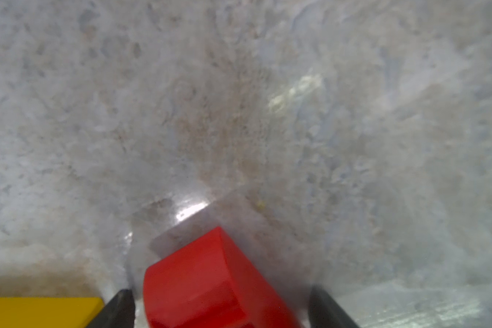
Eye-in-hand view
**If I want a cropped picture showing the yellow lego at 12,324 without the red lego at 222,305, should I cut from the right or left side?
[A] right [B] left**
A

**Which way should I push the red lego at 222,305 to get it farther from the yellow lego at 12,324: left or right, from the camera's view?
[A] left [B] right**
B

